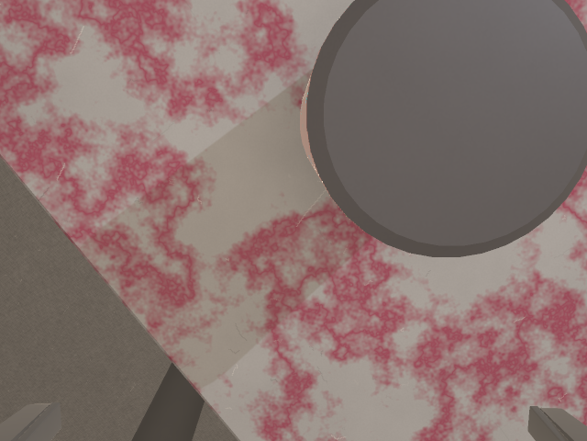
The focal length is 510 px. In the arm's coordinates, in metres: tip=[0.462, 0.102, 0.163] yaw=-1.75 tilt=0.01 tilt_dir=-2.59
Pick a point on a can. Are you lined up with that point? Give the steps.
Can: at (448, 119)
Where the gripper would land: (292, 260)
Gap right in the image: about 0.037 m
Gap up in the image: about 0.064 m
Image right, in the arm's axes = (cos(yaw), sin(yaw)) = (cos(-1.75), sin(-1.75)) = (-0.178, -0.984)
Image up, in the arm's axes = (-sin(yaw), cos(yaw)) = (0.984, -0.178)
Move = gap right * image right + gap up * image up = 0.037 * (-0.178, -0.984) + 0.064 * (0.984, -0.178) = (0.056, -0.048) m
New position = tip + move = (0.462, 0.102) + (0.056, -0.048) = (0.518, 0.054) m
Distance to move = sqrt(0.056^2 + (-0.048)^2) = 0.074 m
Lined up (within 0.02 m)? 0.074 >= 0.02, so no
